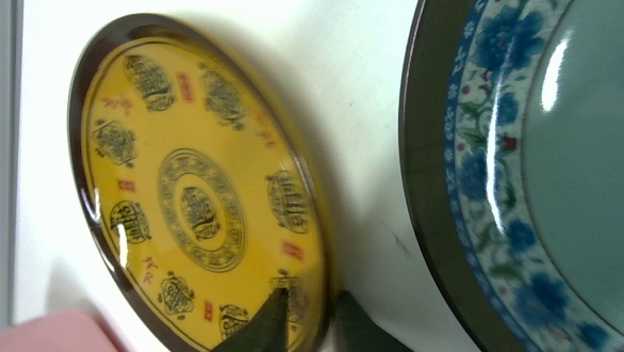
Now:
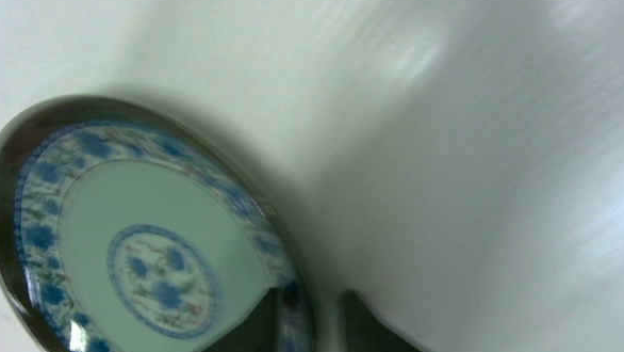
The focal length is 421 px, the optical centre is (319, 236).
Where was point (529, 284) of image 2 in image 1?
out of view
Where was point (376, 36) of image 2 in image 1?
out of view
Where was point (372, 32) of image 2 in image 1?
out of view
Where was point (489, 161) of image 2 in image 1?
out of view
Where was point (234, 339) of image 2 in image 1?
on the gripper
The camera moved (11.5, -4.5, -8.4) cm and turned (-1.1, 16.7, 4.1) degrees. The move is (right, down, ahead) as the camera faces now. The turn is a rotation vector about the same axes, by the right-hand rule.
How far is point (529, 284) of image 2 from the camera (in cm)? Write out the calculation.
In image 1: out of view, so can't triangulate
Estimated depth: about 12.6 cm
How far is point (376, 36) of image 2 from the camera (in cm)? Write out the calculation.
In image 1: out of view, so can't triangulate
Estimated depth: about 11.3 cm
